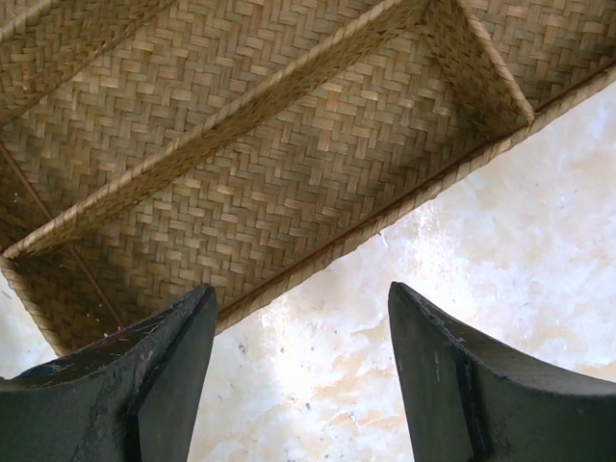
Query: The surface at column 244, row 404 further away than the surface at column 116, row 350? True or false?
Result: true
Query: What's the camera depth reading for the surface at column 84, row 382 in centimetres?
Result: approx. 6.5 cm
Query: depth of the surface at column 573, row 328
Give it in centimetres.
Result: approx. 25.3 cm
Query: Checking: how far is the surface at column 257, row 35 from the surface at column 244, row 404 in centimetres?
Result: approx. 22.9 cm
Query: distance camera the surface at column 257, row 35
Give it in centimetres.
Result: approx. 24.2 cm
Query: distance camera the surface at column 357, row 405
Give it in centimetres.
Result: approx. 26.6 cm
